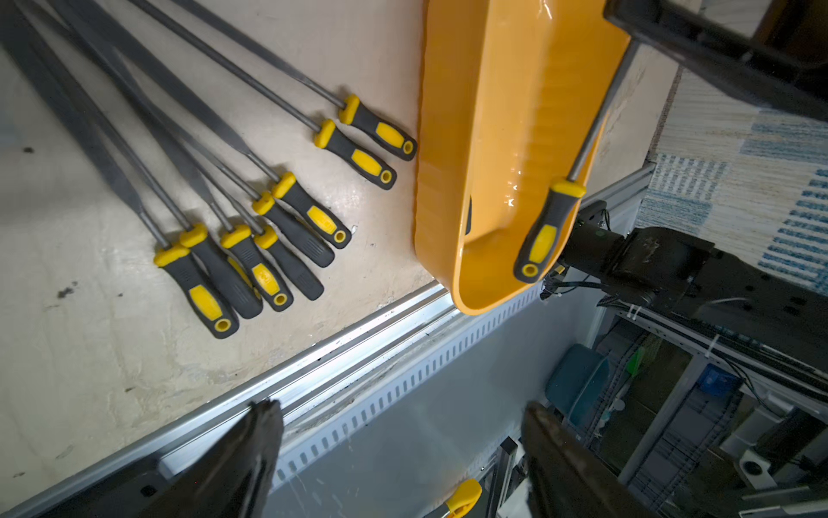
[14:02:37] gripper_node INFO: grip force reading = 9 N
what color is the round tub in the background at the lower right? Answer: teal
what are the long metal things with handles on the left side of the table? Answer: hand files
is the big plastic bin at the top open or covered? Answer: open
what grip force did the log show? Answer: 9 N
How far is the loose files at (309, 210) from the end effector fingertips? [cm] Just the number. Answer: 12.7
